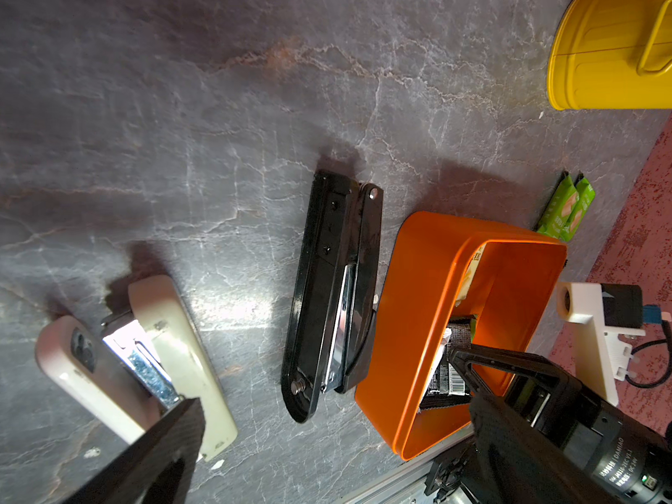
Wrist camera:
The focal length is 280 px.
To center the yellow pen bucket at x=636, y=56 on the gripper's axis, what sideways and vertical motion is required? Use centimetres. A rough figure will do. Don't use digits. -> right: twenty-two centimetres, up: eleven centimetres
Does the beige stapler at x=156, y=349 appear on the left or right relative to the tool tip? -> left
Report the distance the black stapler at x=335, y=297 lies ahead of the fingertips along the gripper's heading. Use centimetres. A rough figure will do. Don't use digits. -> eight centimetres
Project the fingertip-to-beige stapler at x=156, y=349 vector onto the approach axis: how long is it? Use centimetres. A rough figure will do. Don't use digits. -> three centimetres
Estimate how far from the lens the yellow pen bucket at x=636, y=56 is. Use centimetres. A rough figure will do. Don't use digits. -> twenty-one centimetres
